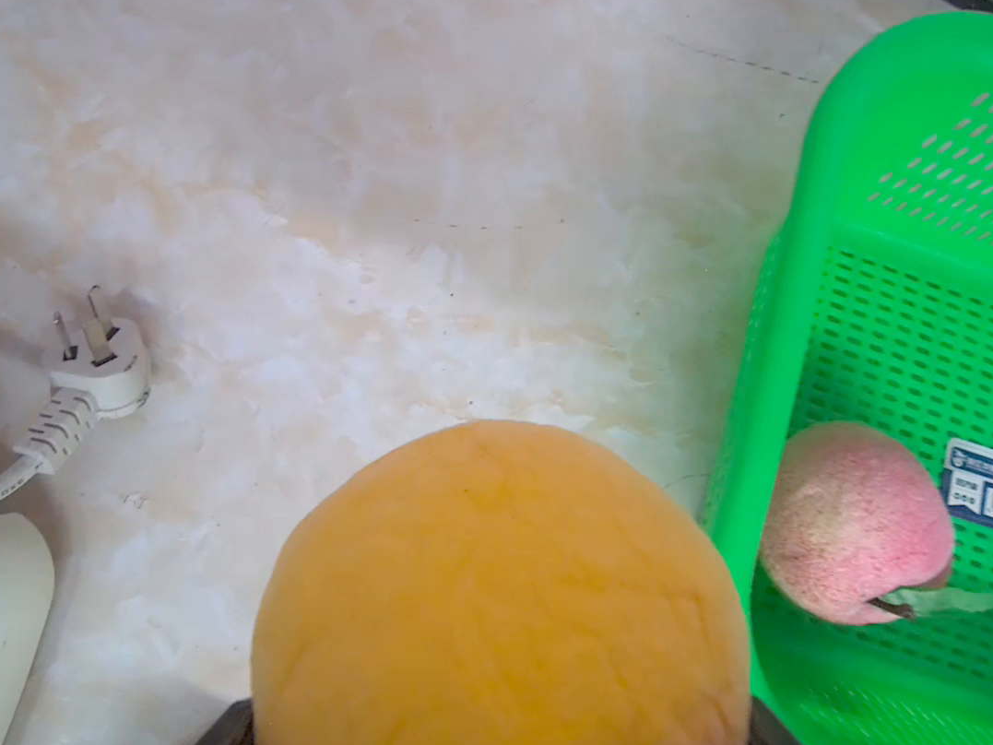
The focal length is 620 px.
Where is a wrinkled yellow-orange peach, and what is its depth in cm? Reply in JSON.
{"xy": [501, 644], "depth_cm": 7.2}
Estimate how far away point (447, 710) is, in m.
0.07
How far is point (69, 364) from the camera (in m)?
0.24
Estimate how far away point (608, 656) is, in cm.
7.2
